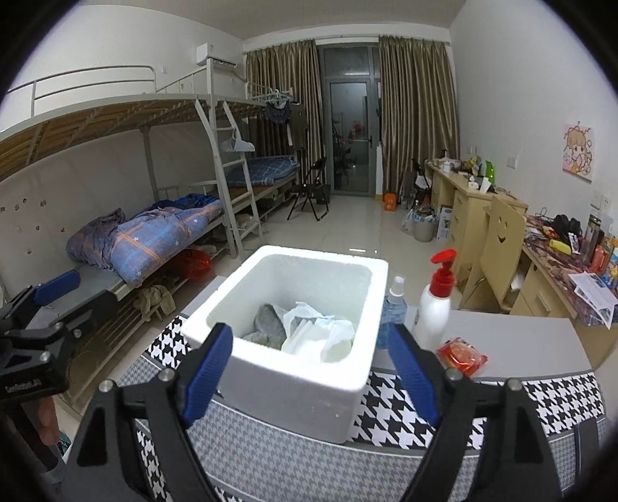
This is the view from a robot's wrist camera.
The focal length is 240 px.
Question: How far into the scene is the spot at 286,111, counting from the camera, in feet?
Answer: Depth: 8.0 feet.

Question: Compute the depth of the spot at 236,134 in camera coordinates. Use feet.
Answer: Close to 5.7 feet.

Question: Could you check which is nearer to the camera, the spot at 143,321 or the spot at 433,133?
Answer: The spot at 143,321 is closer.

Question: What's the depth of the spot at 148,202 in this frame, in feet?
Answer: That's 6.7 feet.

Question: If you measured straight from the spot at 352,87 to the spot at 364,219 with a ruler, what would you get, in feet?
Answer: They're about 7.2 feet apart.

